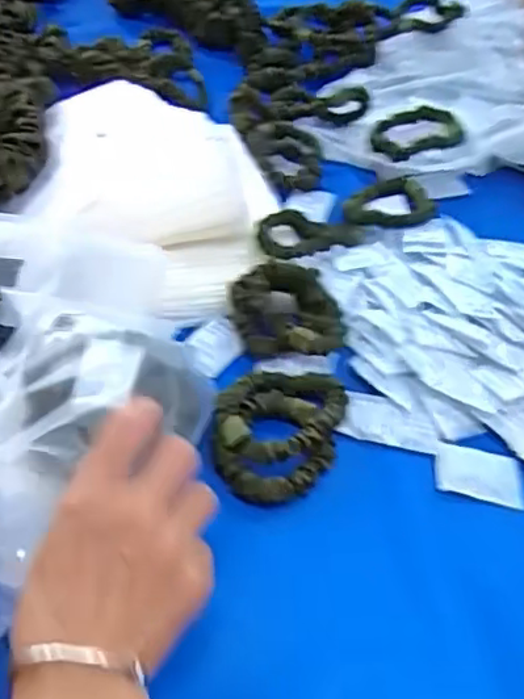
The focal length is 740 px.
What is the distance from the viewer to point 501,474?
0.44 meters

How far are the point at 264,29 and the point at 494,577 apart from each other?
0.61 meters

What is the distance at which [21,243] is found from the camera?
0.50m

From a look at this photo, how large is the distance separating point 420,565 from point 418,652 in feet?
0.15

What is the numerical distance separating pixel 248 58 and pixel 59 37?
0.19 metres

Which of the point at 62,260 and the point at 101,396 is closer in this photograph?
the point at 101,396

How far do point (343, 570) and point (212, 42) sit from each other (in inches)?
23.59

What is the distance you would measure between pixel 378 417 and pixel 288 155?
0.907 ft

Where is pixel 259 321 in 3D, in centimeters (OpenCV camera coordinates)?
(-0.2, -1.8, 46.4)

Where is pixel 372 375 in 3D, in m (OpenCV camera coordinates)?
(0.068, 0.016, 0.467)

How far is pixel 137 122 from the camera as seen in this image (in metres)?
0.62

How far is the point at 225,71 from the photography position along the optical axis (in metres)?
0.78

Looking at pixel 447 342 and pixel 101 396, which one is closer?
pixel 101 396

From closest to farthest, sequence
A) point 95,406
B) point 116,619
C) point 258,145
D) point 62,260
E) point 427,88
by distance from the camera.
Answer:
point 116,619, point 95,406, point 62,260, point 258,145, point 427,88

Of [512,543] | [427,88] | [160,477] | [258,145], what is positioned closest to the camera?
[160,477]

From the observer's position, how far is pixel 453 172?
2.041 ft

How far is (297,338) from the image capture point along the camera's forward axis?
0.46 m

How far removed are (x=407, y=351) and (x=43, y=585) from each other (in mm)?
267

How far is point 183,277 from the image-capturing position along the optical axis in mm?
502

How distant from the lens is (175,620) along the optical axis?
0.998ft

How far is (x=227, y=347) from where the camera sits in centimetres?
48.1

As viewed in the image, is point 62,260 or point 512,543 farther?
point 62,260

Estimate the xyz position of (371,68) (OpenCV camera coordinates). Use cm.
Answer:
(10.7, -27.7, 73.5)
